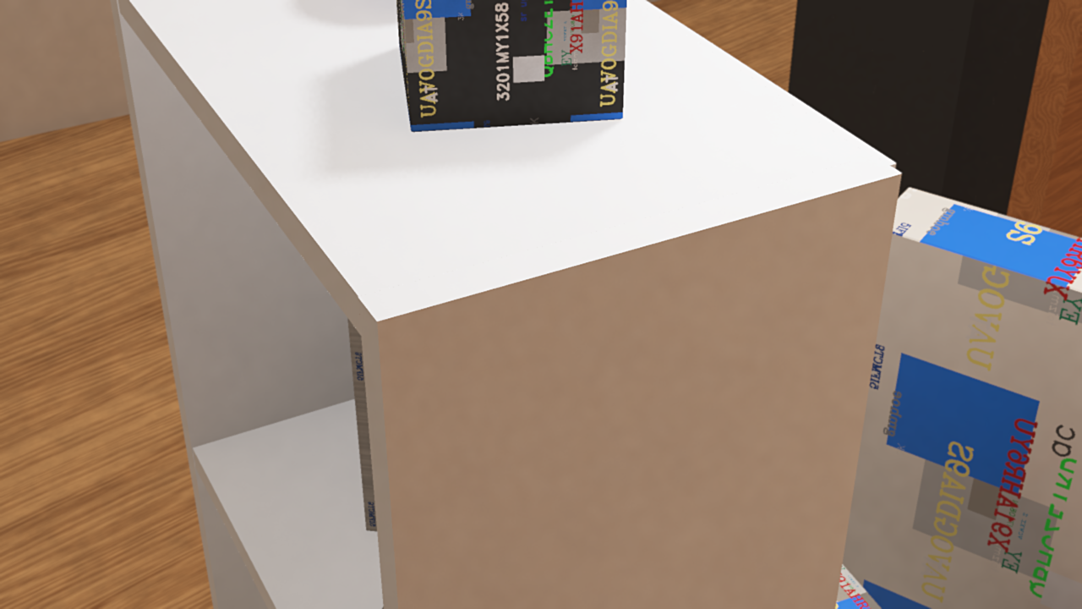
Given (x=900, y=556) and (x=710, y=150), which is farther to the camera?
(x=900, y=556)

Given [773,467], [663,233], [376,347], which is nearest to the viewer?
[376,347]

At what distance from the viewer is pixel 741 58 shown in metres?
3.753

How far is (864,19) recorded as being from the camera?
85.99 inches

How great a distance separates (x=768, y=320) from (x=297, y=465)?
33.7 cm

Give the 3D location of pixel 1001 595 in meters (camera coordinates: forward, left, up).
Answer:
(0.928, -0.289, -0.182)

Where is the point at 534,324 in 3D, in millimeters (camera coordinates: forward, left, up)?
(435, 2, -6)

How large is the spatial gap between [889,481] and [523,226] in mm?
554

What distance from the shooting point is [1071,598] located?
898 mm

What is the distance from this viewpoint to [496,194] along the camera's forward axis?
0.467m

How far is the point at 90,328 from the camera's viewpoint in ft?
9.001

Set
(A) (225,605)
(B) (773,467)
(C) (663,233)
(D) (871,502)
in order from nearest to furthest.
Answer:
(C) (663,233)
(B) (773,467)
(A) (225,605)
(D) (871,502)

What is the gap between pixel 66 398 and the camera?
8.412 ft

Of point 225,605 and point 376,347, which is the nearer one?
point 376,347

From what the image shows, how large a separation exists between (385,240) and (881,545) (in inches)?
24.16

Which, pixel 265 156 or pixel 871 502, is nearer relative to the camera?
pixel 265 156

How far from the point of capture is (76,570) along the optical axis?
221.0 centimetres

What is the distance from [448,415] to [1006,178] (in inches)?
80.21

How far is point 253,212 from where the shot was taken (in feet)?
2.316

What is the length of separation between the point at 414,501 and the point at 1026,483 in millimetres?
542

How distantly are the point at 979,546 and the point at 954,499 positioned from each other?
35mm

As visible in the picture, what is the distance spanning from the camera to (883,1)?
2145mm

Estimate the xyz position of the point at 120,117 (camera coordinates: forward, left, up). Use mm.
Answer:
(3473, 988, 438)
